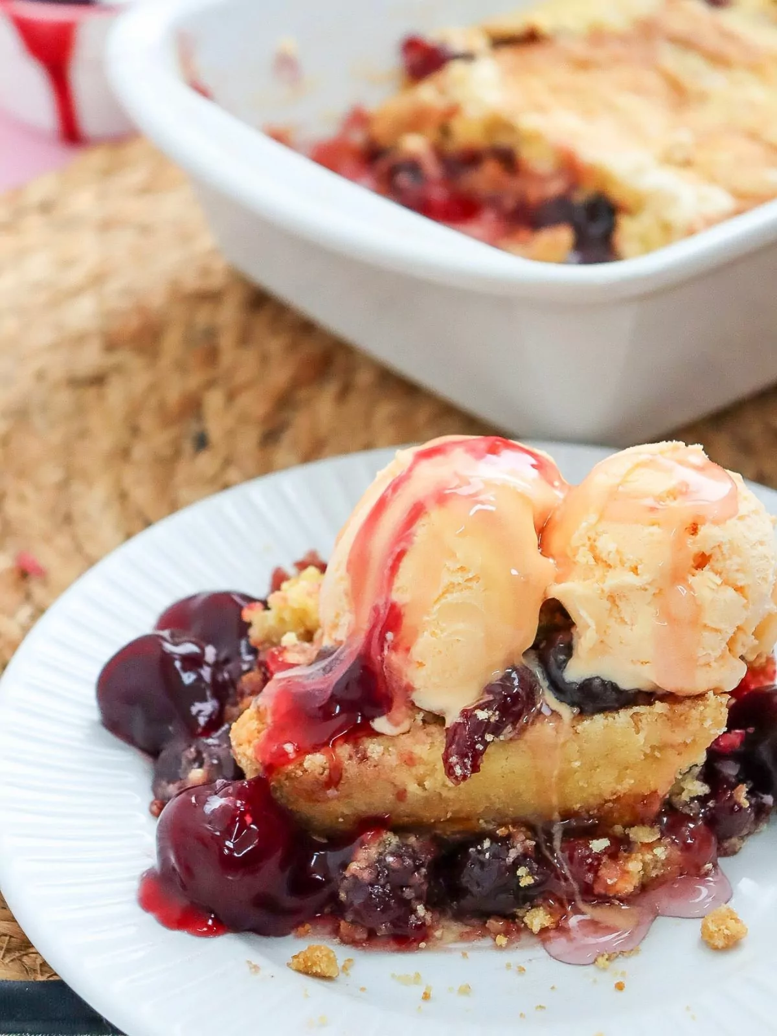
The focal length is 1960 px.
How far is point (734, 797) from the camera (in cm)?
36.5
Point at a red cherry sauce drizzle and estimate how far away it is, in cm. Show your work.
Location: (362, 654)
Edges: (269, 772), (481, 436)
Apparent span = √((481 - 269)² + (772 - 436)²) = 397 px
Actual span ≈ 7.3 cm
Depth = focal length · actual span / apparent span = 1960 · 7.3 / 397 = 36.0 cm
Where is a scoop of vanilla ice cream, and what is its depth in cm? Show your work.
Location: (450, 564)
Edges: (386, 730), (488, 440)
Apparent span = √((488 - 386)² + (730 - 440)²) = 307 px
Actual span ≈ 5.6 cm
Depth = focal length · actual span / apparent span = 1960 · 5.6 / 307 = 35.8 cm
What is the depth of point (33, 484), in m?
0.485
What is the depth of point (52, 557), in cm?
46.0
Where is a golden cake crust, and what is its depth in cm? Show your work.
Location: (505, 776)
Edges: (248, 776), (704, 751)
Apparent span = √((704 - 248)² + (776 - 751)²) = 457 px
Actual span ≈ 8.5 cm
Depth = focal length · actual span / apparent span = 1960 · 8.5 / 457 = 36.5 cm
